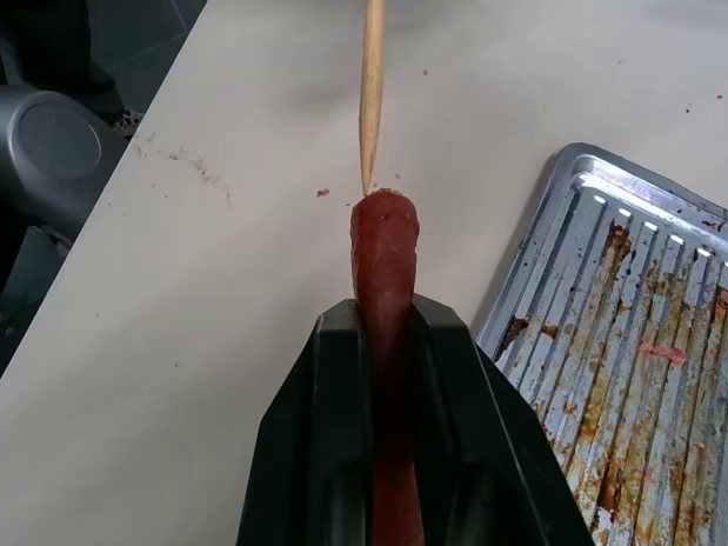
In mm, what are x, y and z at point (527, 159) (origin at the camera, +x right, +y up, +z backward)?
(77, 53, -219)

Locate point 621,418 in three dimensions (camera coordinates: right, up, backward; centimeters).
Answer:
(9.6, -5.4, -17.3)

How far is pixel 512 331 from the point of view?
0.587 ft

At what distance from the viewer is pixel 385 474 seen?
3.29 inches

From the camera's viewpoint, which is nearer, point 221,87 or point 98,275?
point 98,275

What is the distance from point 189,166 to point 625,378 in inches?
7.69

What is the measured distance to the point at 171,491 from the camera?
147mm

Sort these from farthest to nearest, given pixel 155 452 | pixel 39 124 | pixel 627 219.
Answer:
pixel 39 124 > pixel 627 219 > pixel 155 452

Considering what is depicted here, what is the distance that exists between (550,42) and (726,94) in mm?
100

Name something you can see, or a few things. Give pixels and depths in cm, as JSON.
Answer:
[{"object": "sausage", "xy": [386, 242], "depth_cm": 8.7}]

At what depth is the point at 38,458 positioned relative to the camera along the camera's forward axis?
0.144 meters

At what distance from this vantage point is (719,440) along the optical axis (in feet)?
0.569

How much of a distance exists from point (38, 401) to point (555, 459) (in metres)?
0.159

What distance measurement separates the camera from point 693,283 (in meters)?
0.199

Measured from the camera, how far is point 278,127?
20.9 centimetres

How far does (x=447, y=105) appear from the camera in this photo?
22.5cm

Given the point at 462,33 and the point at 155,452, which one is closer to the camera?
the point at 155,452

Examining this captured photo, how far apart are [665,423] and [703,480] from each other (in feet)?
0.072
